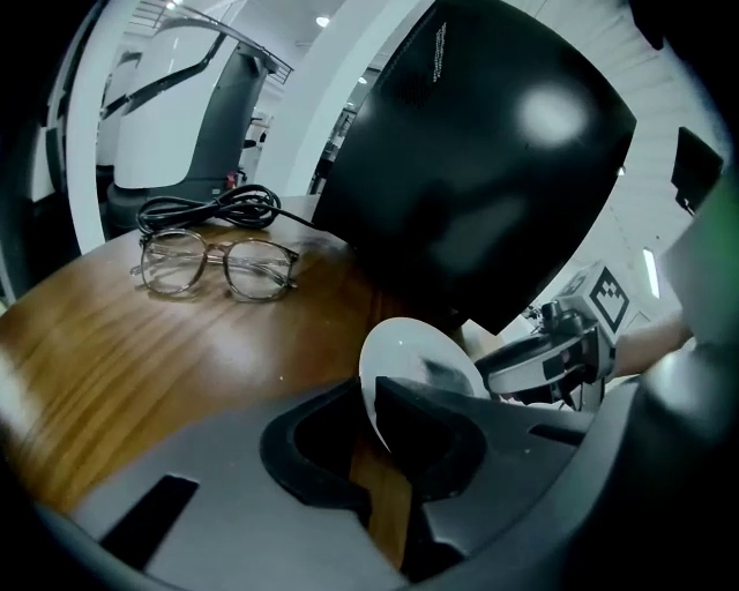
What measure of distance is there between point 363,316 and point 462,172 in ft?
0.79

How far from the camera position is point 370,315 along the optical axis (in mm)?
229

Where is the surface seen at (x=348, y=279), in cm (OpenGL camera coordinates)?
(-3.2, 2.1, -26.7)

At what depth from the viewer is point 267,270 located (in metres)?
0.20

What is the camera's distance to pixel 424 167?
20.3cm

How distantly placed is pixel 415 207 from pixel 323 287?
0.17 m

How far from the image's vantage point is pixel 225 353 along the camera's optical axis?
0.11 m

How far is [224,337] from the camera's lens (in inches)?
4.73

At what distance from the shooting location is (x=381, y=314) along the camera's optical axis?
0.793 ft

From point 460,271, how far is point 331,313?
0.21 m

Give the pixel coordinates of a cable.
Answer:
[209, 210]

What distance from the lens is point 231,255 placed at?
180 mm

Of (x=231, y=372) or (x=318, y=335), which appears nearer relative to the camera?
(x=231, y=372)

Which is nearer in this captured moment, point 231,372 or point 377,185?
point 231,372

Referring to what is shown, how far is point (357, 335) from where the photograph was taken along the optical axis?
0.19 meters

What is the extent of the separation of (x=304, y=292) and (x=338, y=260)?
115 mm

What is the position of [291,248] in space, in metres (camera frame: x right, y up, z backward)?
(-0.122, 0.072, -0.259)

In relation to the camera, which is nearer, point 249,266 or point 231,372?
point 231,372
